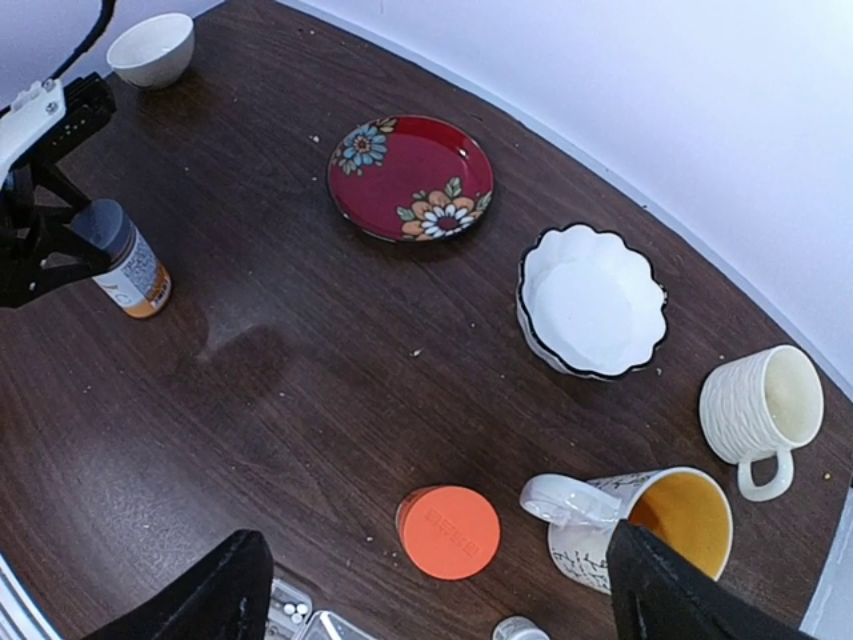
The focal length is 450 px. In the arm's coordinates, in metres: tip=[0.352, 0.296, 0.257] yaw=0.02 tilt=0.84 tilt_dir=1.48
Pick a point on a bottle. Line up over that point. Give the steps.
Bottle: pixel (137, 283)
Where the gripper would land: (408, 531)
Error right in the picture: about -0.213 m
Error up in the picture: about 0.162 m
Picture right, in the arm's axes = (cos(yaw), sin(yaw)) = (cos(0.02), sin(0.02)) = (1.000, 0.020)
Picture up, in the arm's axes = (-sin(yaw), cos(yaw)) = (-0.020, 1.000)
Move = error right * picture right + error up * picture up = -0.213 * (1.000, 0.020) + 0.162 * (-0.020, 1.000) = (-0.216, 0.158) m
Target = tip + move = (0.352, 0.296) + (-0.216, 0.158) = (0.136, 0.454) m
Length of the move = sqrt((-0.216)^2 + 0.158^2) = 0.268 m
Lined up already (within 0.02 m)? 0.268 >= 0.02, so no
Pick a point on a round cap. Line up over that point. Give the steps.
Round cap: pixel (451, 526)
Where the gripper would land: (408, 531)
Error right in the picture: about 0.022 m
Error up in the picture: about 0.003 m
Picture right, in the arm's axes = (cos(yaw), sin(yaw)) = (cos(0.02), sin(0.02)) = (1.000, 0.020)
Picture up, in the arm's axes = (-sin(yaw), cos(yaw)) = (-0.020, 1.000)
Move = error right * picture right + error up * picture up = 0.022 * (1.000, 0.020) + 0.003 * (-0.020, 1.000) = (0.022, 0.003) m
Target = tip + move = (0.352, 0.296) + (0.022, 0.003) = (0.374, 0.299) m
Length of the move = sqrt(0.022^2 + 0.003^2) = 0.022 m
Lined up already (within 0.02 m)? 0.022 >= 0.02, so no
